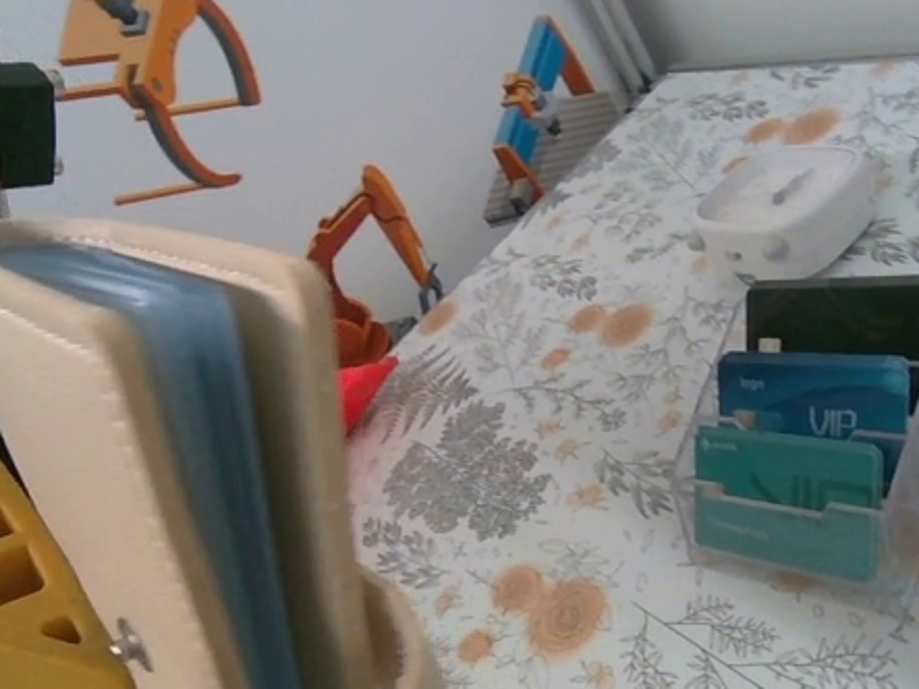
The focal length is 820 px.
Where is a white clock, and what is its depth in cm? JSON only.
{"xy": [793, 206], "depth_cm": 47.7}
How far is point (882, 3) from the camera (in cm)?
62.9
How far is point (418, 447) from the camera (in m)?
0.604
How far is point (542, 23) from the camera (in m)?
0.791
